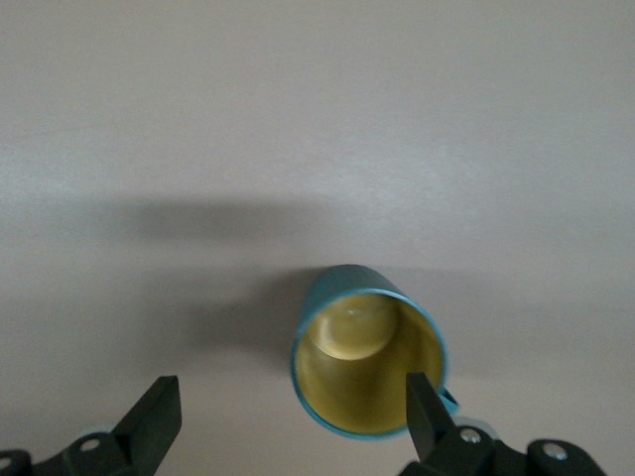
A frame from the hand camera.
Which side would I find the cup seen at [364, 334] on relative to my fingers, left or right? right
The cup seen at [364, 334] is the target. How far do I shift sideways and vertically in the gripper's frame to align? 0.046 m right, then 0.026 m down
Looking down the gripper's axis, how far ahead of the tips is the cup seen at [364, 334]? 0.123 m
